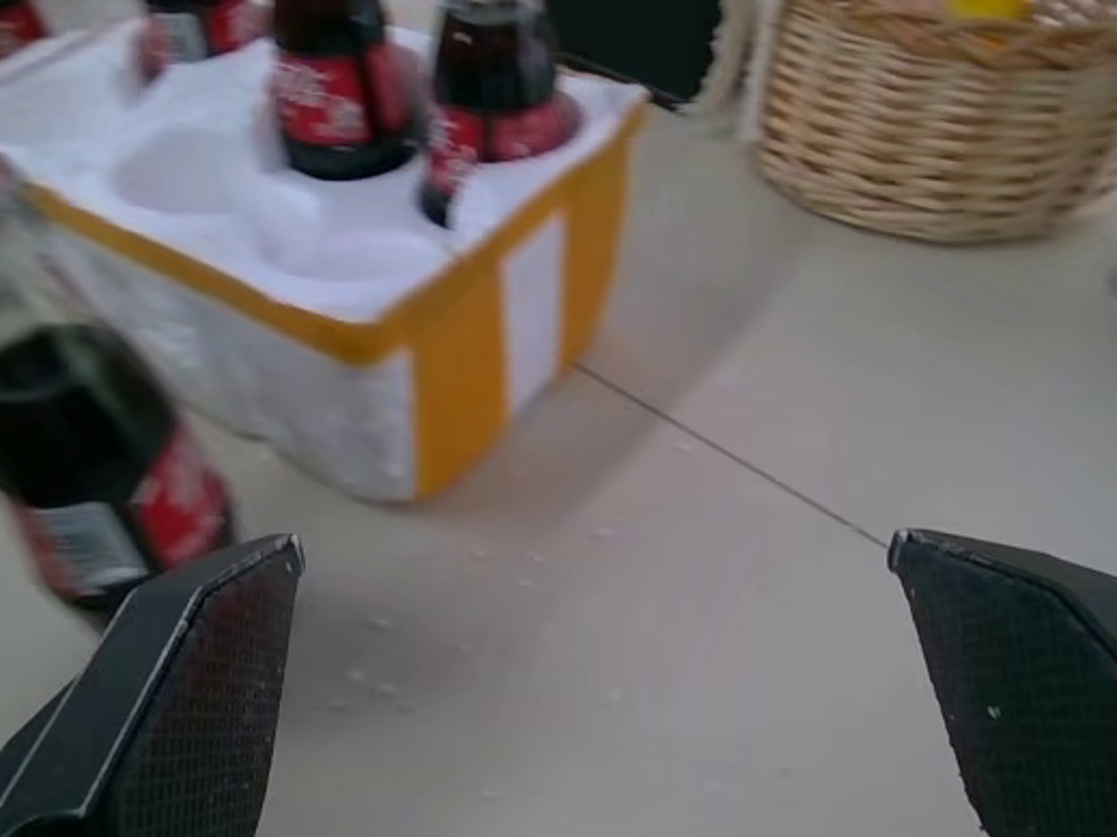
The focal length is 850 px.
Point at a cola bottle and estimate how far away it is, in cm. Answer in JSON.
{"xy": [341, 91], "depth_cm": 28.9}
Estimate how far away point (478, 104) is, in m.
0.284
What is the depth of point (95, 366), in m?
0.192
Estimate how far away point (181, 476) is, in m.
0.212
